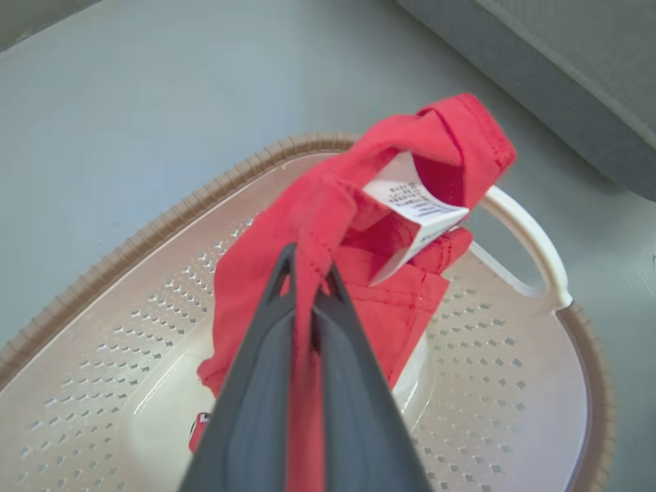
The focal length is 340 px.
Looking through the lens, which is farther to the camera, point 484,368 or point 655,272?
point 655,272

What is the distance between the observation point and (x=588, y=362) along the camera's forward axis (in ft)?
0.61

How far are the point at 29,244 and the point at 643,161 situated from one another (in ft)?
1.84

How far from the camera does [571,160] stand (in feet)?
1.35

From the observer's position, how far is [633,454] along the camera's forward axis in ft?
1.12

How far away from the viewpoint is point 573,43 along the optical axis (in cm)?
28.0

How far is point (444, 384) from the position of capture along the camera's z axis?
0.917ft

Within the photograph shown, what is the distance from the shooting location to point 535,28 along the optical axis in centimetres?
29.1

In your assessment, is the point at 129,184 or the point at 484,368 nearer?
the point at 484,368

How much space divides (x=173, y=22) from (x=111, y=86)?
124 millimetres

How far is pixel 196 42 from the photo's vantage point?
1.271ft

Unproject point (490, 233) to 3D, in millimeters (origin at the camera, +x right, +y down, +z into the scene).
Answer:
(175, -14, 378)

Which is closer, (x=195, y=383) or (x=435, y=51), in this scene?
(x=195, y=383)

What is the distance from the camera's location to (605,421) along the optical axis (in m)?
0.17

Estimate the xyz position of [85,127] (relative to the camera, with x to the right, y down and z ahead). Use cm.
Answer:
(-25.8, -12.7, 32.1)

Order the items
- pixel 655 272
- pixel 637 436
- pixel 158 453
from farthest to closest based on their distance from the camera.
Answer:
1. pixel 655 272
2. pixel 637 436
3. pixel 158 453

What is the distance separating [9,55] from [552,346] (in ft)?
1.90

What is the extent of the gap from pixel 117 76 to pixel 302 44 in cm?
23.0

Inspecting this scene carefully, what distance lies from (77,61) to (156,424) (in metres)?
0.40

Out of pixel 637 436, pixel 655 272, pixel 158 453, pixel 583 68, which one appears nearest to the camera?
pixel 158 453

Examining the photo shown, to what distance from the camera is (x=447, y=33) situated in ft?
1.15

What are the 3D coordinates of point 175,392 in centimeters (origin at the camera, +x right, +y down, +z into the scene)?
(-12.3, 11.9, 25.9)

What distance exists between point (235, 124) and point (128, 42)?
17.6 cm
